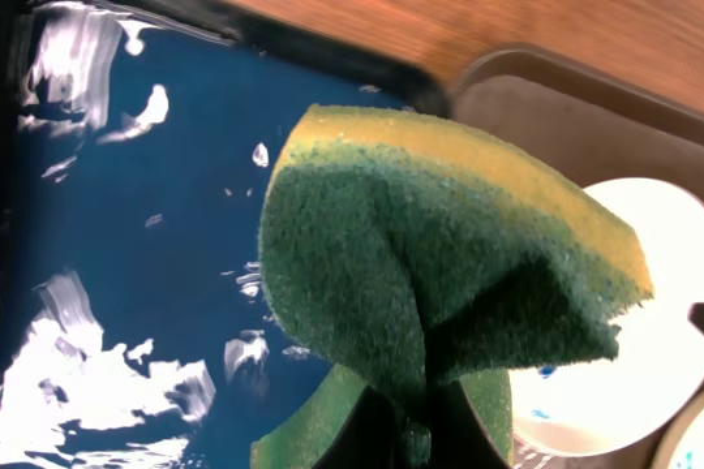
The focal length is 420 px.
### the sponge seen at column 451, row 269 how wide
6.7 centimetres

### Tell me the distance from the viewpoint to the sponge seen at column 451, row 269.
7.8 centimetres

